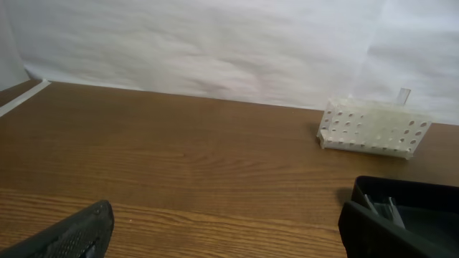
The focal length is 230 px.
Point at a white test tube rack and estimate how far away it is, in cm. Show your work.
Location: (373, 128)
Endpoints: (323, 113), (429, 127)
Span in pixels = √((429 - 323)² + (127 - 113)²) = 107 px
Actual span ≈ 19.1 cm
Distance from the camera = focal length × actual span / span in pixels = 230 × 19.1 / 107 = 41.1 cm
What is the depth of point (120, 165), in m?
0.377
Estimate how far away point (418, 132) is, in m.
0.437
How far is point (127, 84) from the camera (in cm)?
63.8
